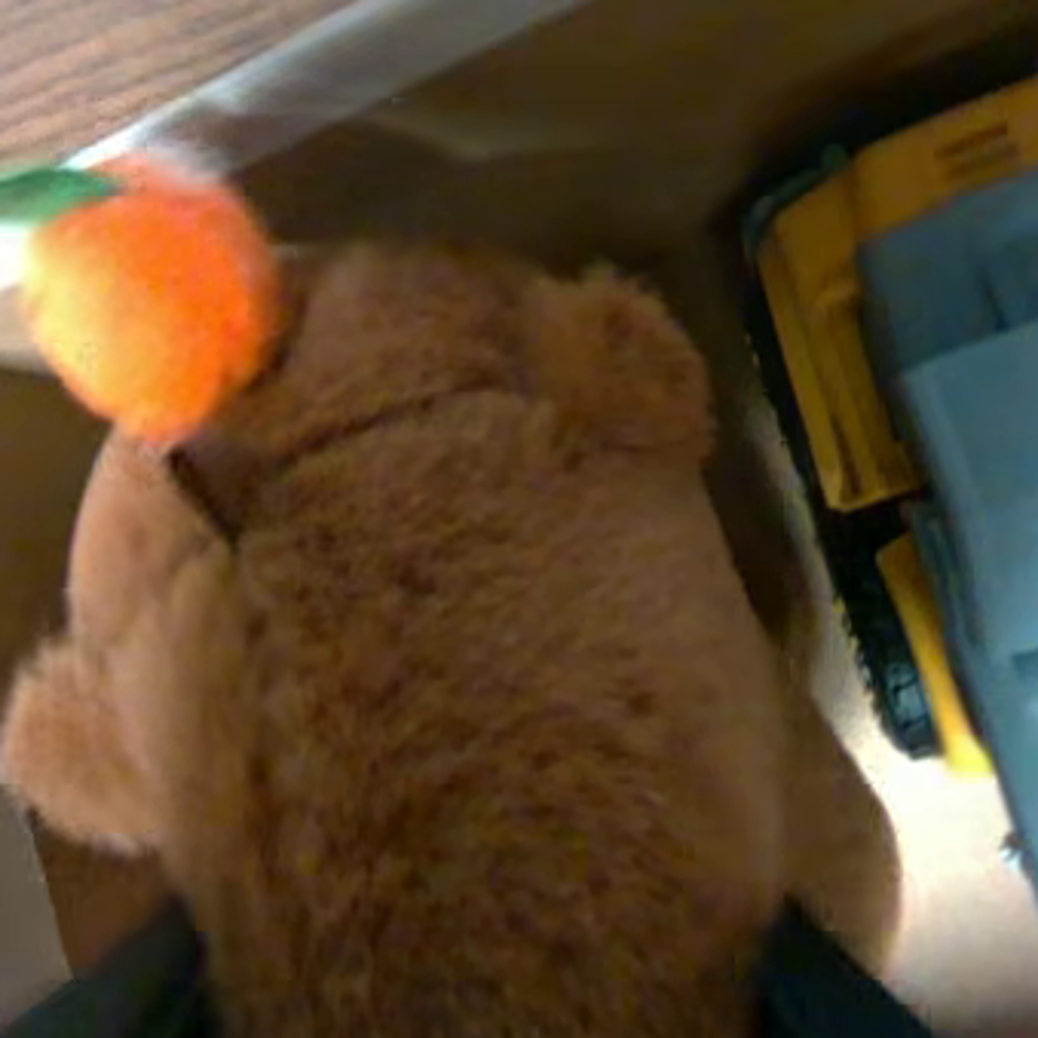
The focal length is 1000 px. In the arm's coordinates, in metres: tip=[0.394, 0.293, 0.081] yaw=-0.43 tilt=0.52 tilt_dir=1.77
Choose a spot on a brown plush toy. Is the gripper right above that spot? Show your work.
Brown plush toy: pixel (463, 705)
Where the gripper would land: (478, 911)
Error right in the picture ≈ 0.006 m
Error up in the picture ≈ 0.024 m
Picture right, in the arm's axes = (cos(yaw), sin(yaw)) = (cos(-0.43), sin(-0.43)) = (0.909, -0.417)
Picture up, in the arm's axes = (-sin(yaw), cos(yaw)) = (0.417, 0.909)
Move = error right × picture right + error up × picture up = 0.006 × (0.909, -0.417) + 0.024 × (0.417, 0.909) = (0.015, 0.019) m
Target = tip + move = (0.394, 0.293) + (0.015, 0.019) = (0.409, 0.312) m
Distance to move = √(0.015² + 0.019²) = 0.024 m
Lined up (within 0.02 m)? 0.024 ≥ 0.02, so no
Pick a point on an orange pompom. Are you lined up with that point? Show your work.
Orange pompom: pixel (148, 292)
Where the gripper would land: (478, 911)
Error right in the picture ≈ -0.022 m
Error up in the picture ≈ 0.056 m
Picture right, in the arm's axes = (cos(yaw), sin(yaw)) = (cos(-0.43), sin(-0.43)) = (0.909, -0.417)
Picture up, in the arm's axes = (-sin(yaw), cos(yaw)) = (0.417, 0.909)
Move = error right × picture right + error up × picture up = -0.022 × (0.909, -0.417) + 0.056 × (0.417, 0.909) = (0.003, 0.060) m
Target = tip + move = (0.394, 0.293) + (0.003, 0.060) = (0.397, 0.353) m
Distance to move = √(0.003² + 0.060²) = 0.060 m
Lined up (within 0.02 m)? 0.060 ≥ 0.02, so no
